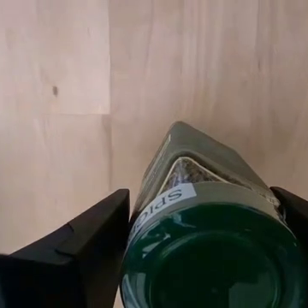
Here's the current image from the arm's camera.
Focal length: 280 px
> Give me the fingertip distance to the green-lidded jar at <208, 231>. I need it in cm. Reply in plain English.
Distance from the claw tips to the green-lidded jar at <208, 231> is estimated at 4.8 cm.
